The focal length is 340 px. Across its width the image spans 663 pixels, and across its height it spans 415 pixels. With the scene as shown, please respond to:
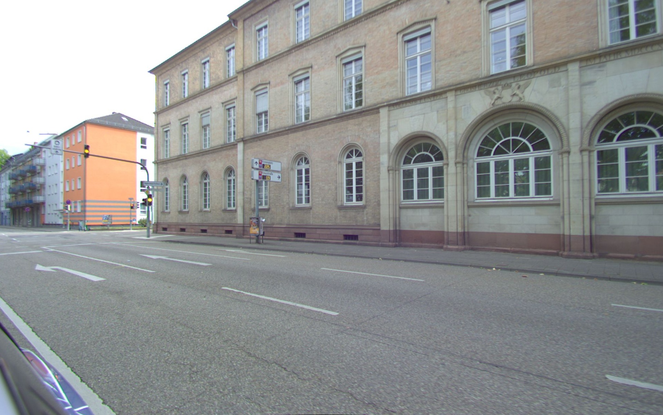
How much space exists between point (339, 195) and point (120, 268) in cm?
934

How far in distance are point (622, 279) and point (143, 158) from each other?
48.4m

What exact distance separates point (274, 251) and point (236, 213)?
7.92m

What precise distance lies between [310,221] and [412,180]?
18.4 feet

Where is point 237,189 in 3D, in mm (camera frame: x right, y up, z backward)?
(-5448, 1018, -21161)

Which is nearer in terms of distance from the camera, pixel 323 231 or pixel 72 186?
pixel 323 231

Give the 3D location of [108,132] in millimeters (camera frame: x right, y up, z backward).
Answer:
(-26356, 8693, -41605)

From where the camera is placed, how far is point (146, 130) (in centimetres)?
4505

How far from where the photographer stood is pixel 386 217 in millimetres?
14354

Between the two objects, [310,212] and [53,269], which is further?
[310,212]

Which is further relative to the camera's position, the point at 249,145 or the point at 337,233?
the point at 249,145

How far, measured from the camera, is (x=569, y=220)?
10.3 metres

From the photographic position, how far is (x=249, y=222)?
20.4m

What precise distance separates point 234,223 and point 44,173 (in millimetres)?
50450

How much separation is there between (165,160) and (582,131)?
2721 cm

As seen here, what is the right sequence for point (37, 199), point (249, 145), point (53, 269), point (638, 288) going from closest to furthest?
1. point (638, 288)
2. point (53, 269)
3. point (249, 145)
4. point (37, 199)

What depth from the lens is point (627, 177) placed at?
32.5 ft

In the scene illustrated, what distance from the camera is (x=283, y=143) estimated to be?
18.7m

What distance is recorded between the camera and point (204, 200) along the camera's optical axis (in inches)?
987

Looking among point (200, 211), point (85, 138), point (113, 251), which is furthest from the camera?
point (85, 138)

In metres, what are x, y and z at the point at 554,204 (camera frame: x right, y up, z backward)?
(7.24, 0.06, -10.92)

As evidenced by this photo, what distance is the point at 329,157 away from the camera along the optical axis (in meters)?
16.5

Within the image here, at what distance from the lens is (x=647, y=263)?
29.4 ft
